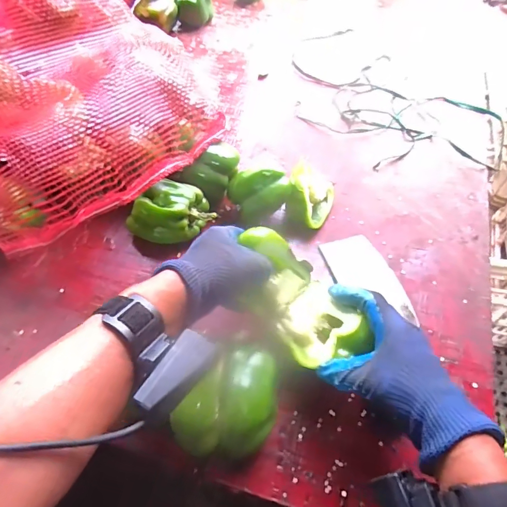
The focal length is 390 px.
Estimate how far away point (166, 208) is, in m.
0.520
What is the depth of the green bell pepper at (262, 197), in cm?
56.8
